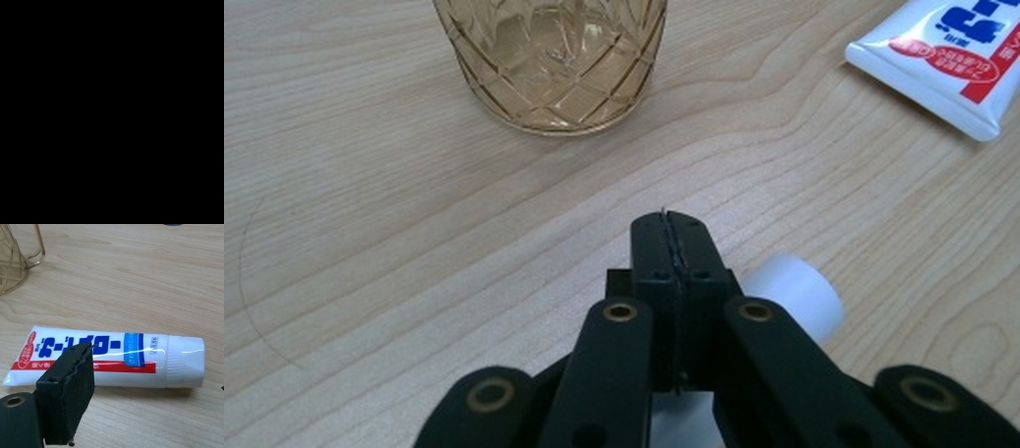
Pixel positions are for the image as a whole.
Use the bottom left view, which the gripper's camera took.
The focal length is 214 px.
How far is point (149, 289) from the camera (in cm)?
24.0
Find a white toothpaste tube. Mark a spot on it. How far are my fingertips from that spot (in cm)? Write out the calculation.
Where the fingertips would meet: pixel (159, 354), depth ≈ 11.2 cm
White toothpaste tube: pixel (106, 359), depth ≈ 14.9 cm
Ahead = object depth - fingertip depth = 14.9 - 11.2 = 3.7 cm
Right of the fingertips ≈ -3.3 cm
Down from the fingertips ≈ 0.6 cm
Total distance = sqrt(ahead^2 + right^2 + down^2) = sqrt(3.7^2 + (-3.3)^2 + 0.6^2) = 5.0 cm
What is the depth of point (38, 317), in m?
0.22
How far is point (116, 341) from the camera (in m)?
0.15
